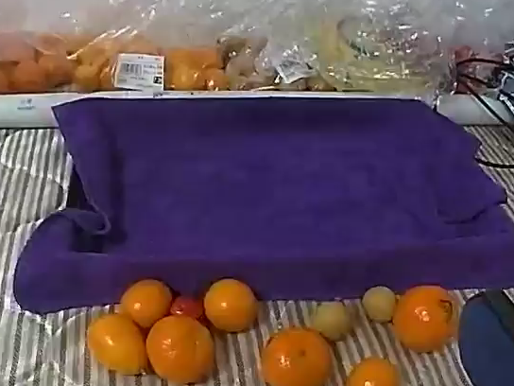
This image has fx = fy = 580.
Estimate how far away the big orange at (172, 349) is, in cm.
33.8
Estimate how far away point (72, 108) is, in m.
0.510
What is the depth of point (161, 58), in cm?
59.9
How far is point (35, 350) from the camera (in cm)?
34.1
